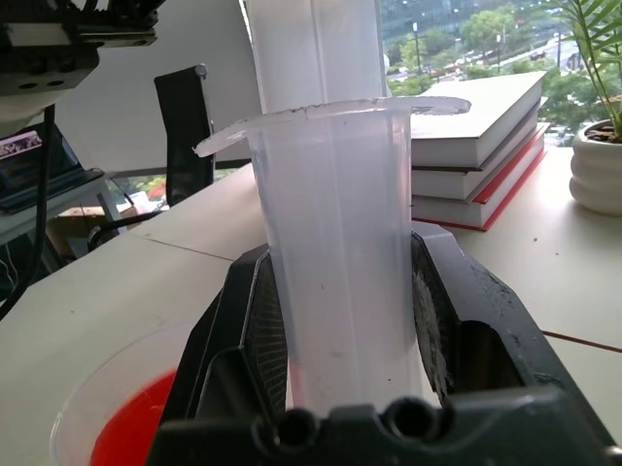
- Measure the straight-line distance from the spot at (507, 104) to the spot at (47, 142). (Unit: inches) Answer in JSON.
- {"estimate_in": 17.1}
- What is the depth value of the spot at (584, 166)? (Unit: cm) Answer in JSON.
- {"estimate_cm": 37.2}
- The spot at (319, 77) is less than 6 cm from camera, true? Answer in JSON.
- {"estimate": false}
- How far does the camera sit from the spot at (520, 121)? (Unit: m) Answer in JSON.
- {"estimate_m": 0.447}
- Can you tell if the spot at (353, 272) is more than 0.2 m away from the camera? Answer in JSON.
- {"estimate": false}
